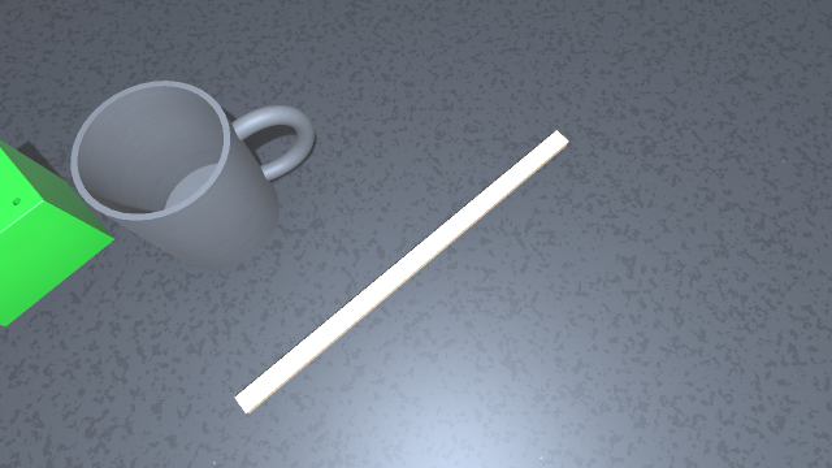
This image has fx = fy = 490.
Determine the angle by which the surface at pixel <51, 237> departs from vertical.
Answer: 0 degrees
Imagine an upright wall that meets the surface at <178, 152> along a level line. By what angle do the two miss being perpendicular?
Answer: 90 degrees
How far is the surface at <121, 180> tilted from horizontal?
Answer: 90 degrees
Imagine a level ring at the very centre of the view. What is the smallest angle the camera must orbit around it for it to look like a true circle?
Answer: 19 degrees
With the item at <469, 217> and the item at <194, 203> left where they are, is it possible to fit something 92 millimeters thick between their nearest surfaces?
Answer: no
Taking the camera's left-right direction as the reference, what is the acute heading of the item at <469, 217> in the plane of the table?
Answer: 41 degrees
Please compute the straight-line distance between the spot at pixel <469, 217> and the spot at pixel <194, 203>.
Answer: 152 millimeters
